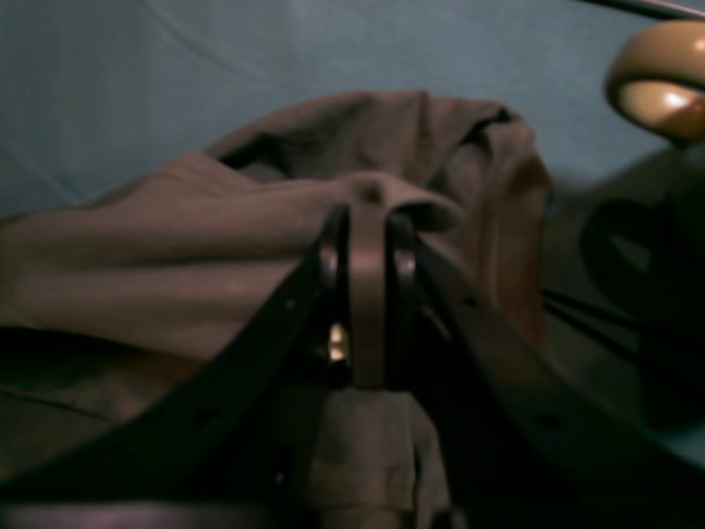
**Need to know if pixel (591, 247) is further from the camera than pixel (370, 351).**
Yes.

